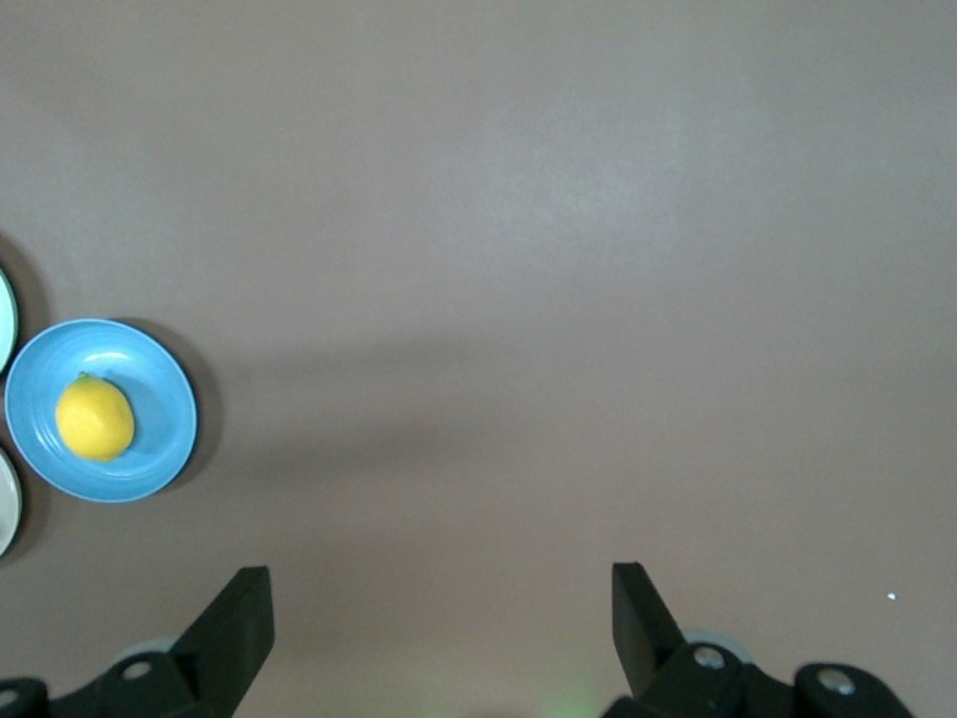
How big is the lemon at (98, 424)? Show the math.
True size ~ 7.9 cm
Edge pixels: (64, 390), (123, 449)
Apparent size = sqrt((123 - 64)**2 + (449 - 390)**2) = 83 px
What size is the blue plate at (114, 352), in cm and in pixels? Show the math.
True size ~ 19.7 cm
Edge pixels: (31, 341), (169, 479)
Apparent size = sqrt((169 - 31)**2 + (479 - 341)**2) = 195 px
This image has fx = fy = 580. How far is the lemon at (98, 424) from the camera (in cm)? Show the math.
Depth = focal length * true size / apparent size = 580 * 7.9 / 83 = 55.2 cm
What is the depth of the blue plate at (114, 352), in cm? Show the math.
Depth = focal length * true size / apparent size = 580 * 19.7 / 195 = 58.6 cm
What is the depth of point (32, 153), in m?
0.581
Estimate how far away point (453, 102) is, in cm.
57.1
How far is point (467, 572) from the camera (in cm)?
66.0
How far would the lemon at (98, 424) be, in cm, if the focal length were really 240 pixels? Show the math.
Depth = focal length * true size / apparent size = 240 * 7.9 / 83 = 22.8 cm
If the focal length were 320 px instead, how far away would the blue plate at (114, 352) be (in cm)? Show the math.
Depth = focal length * true size / apparent size = 320 * 19.7 / 195 = 32.3 cm
